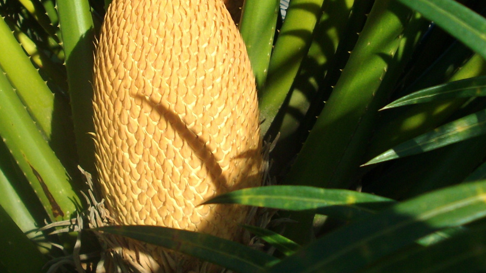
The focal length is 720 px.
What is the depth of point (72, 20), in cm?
98.4
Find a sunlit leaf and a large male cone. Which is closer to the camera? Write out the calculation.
Sunlit leaf: pixel (296, 198), depth ≈ 55.4 cm
Large male cone: pixel (172, 111), depth ≈ 76.8 cm
Compare the depths: 55.4 < 76.8
Closer to the camera: sunlit leaf
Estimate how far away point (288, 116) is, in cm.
98.4
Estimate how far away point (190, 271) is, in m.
0.825
